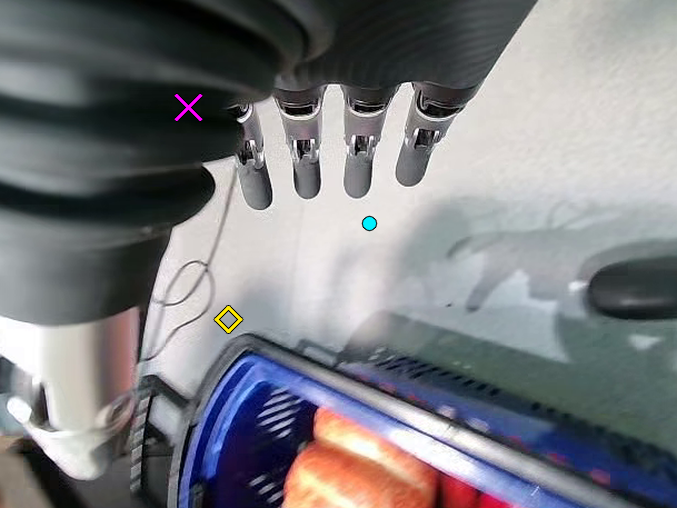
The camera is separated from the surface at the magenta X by 5.4 cm.
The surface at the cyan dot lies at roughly 64.8 cm from the camera.
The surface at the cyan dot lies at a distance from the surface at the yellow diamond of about 38.7 cm.
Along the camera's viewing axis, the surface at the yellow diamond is 77.7 cm out.
